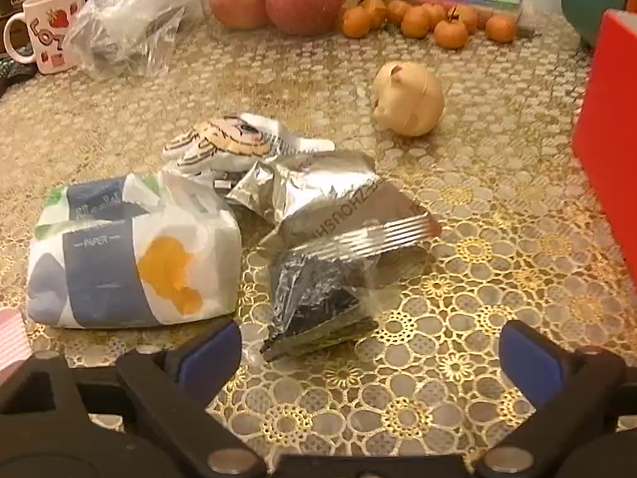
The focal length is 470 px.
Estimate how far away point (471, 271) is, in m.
0.239
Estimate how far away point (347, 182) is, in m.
0.221
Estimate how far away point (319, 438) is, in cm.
17.1
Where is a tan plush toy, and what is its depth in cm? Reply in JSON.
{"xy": [408, 97], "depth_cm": 29.8}
